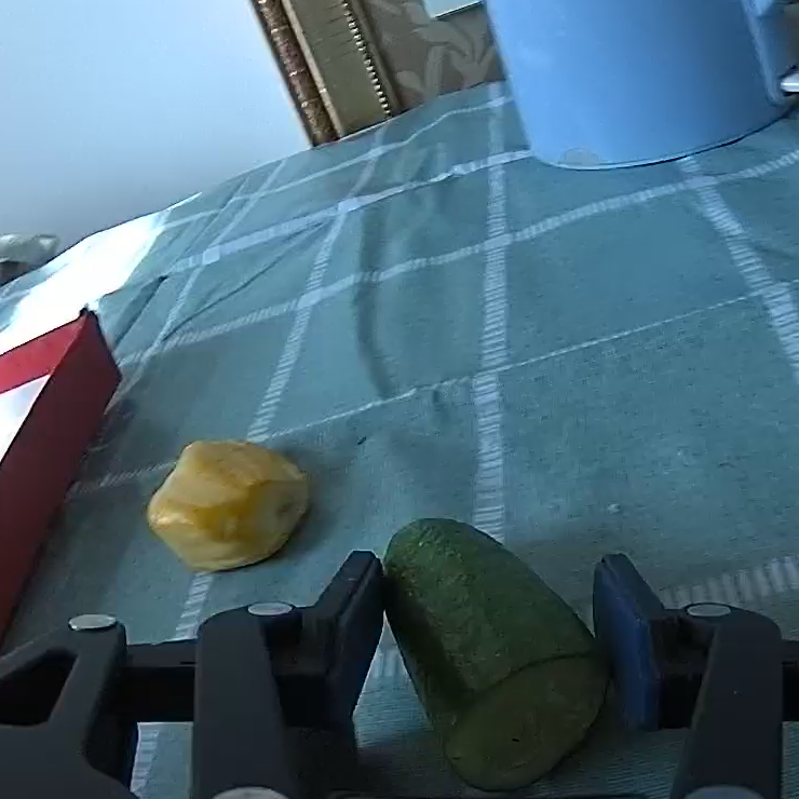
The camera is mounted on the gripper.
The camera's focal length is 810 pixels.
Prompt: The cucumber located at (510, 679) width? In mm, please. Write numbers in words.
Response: twenty-six millimetres

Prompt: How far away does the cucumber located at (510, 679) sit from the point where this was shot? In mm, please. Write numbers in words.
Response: one hundred five millimetres

